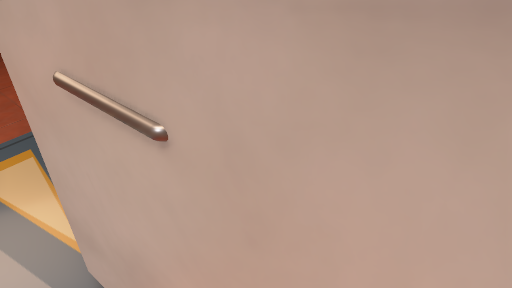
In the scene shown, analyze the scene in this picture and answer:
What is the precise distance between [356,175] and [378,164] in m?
0.020

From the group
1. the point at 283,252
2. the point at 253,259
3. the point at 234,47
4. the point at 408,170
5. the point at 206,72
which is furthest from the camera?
the point at 253,259

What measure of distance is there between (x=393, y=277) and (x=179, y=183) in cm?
25.0

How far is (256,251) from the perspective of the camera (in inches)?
15.39

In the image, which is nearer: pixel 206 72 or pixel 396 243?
pixel 396 243

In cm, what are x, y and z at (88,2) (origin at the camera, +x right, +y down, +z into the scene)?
(-17.1, -14.4, 40.0)

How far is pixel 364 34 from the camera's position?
8.36 inches

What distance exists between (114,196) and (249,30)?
0.436m

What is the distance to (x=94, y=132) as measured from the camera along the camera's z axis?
549 millimetres

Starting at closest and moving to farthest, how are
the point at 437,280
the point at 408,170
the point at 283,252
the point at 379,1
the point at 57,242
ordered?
1. the point at 379,1
2. the point at 408,170
3. the point at 437,280
4. the point at 283,252
5. the point at 57,242

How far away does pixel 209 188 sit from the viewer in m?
0.399

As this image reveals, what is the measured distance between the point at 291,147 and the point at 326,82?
0.065 m

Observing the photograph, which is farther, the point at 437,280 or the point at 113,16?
the point at 113,16

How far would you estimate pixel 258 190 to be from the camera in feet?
1.125

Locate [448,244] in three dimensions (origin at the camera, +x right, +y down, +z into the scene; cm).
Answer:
(11.5, 6.0, 23.5)

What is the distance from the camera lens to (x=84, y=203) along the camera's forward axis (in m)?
0.748

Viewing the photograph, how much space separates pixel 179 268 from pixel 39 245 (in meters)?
0.792

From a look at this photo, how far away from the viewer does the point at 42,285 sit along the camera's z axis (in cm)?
102.5

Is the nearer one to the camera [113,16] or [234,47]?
[234,47]

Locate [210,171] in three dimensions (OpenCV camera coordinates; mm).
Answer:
(-45, 27, 383)

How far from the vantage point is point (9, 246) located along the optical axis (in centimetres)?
114.2

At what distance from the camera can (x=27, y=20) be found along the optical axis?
0.535m

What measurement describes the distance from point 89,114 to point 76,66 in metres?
0.070
